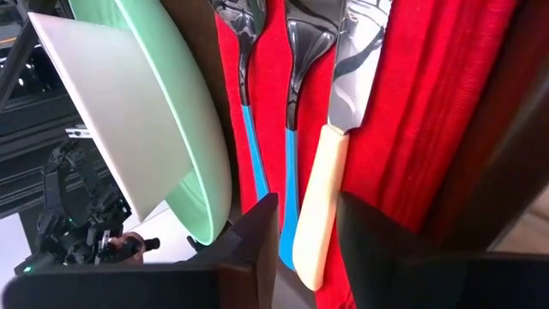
Operator: The spot at pixel (364, 234) is how far from the camera?
[1] 45 mm
[2] 120 mm
[3] 73 mm
[4] 27 mm
Robot: 3
Operator: What's the range from the camera to the spot at pixel (273, 28)?
[1] 57 mm
[2] 30 mm
[3] 106 mm
[4] 16 mm
Robot: 3
Operator: Measure the spot at pixel (256, 236) to the spot at pixel (273, 28), straight line.
[1] 78 mm
[2] 147 mm
Robot: 1
Operator: What depth does the camera see the spot at pixel (388, 137) at?
[1] 75 mm
[2] 38 mm
Robot: 1
Operator: Tell me the distance from the camera to the spot at pixel (354, 275).
[1] 227 mm
[2] 377 mm
[3] 82 mm
[4] 136 mm
Robot: 3
Operator: Which is closer: the spot at pixel (256, 236), the spot at pixel (318, 83)?
[1] the spot at pixel (256, 236)
[2] the spot at pixel (318, 83)
Robot: 1
Operator: Work out how far the spot at pixel (388, 137) is from the spot at pixel (354, 275).
[1] 11 mm
[2] 42 mm
[3] 6 mm
[4] 22 mm
Robot: 2
Operator: How far from the camera would you say the spot at pixel (295, 121) is?
[1] 476 mm
[2] 118 mm
[3] 955 mm
[4] 237 mm
Robot: 2
